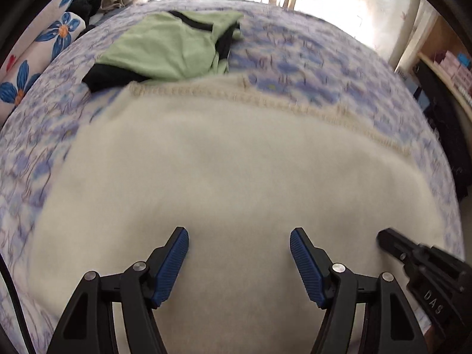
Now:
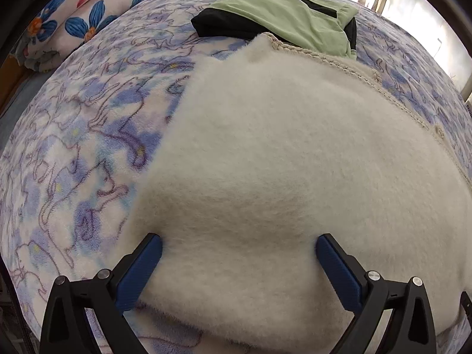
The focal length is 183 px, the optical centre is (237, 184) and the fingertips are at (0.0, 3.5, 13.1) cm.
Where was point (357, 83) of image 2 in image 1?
[203, 102]
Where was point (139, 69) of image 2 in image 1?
[49, 139]
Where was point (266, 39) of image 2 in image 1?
[129, 90]
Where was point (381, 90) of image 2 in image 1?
[241, 95]
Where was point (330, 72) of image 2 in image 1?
[178, 101]
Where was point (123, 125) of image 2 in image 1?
[40, 194]
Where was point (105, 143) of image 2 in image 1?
[32, 211]
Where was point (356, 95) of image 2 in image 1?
[199, 115]
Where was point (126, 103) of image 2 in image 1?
[41, 175]
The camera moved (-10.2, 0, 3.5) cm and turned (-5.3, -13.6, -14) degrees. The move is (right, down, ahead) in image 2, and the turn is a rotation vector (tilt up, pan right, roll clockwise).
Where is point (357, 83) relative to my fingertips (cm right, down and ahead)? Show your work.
In image 1: (203, 102)
Lens distortion: too large to triangulate
Depth by eye ≈ 15.1 cm
Right of the camera ≈ 13.6 cm
Down from the camera ≈ -11.4 cm
From the fingertips = (right, down, depth) − fingertips = (13.6, -11.4, 15.1) − (0.0, 3.5, 13.1) = (13.6, -14.9, 2.0) cm
Would the fingertips close on that exact spot? no
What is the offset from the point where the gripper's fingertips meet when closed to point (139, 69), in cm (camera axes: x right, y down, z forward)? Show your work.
In image 1: (49, 139)
Lens distortion: too large to triangulate
Depth by eye ≈ 19.4 cm
Right of the camera ≈ -13.8 cm
Down from the camera ≈ -16.3 cm
From the fingertips = (right, down, depth) − fingertips = (-13.8, -16.3, 19.4) − (0.0, 3.5, 13.1) = (-13.8, -19.8, 6.3) cm
Would the fingertips close on that exact spot? no
